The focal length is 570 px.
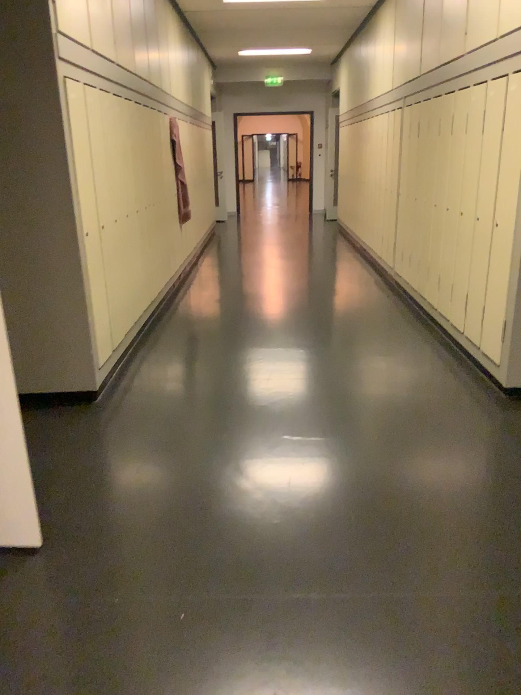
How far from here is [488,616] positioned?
1.79 m

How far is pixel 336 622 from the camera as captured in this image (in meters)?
1.78

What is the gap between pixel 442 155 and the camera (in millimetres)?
4293

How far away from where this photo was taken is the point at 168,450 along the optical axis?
111 inches

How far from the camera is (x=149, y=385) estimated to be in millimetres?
3609

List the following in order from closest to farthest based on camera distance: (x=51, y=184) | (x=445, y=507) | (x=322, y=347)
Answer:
(x=445, y=507), (x=51, y=184), (x=322, y=347)

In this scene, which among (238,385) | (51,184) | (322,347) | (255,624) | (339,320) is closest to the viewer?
(255,624)

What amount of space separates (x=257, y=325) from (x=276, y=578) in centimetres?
290

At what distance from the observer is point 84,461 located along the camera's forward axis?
2.73 meters

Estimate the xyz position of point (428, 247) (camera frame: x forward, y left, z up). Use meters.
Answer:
(4.68, -1.38, 0.76)

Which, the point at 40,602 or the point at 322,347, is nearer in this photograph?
the point at 40,602

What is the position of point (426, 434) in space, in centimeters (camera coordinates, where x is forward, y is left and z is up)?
(293, -85, -48)

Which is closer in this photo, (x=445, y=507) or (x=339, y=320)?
(x=445, y=507)

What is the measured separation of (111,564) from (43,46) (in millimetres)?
2402

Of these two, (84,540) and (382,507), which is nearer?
(84,540)

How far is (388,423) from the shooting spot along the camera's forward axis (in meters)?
3.05

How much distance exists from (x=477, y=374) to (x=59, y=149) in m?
2.76

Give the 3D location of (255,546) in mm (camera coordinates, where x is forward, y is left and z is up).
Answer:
(2131, 16, -763)

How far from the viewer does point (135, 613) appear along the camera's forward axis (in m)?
1.82

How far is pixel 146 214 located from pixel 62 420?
2.16 m

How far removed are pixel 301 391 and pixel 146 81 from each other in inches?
113

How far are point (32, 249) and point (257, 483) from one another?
5.76 feet

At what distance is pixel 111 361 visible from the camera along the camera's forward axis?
3721mm
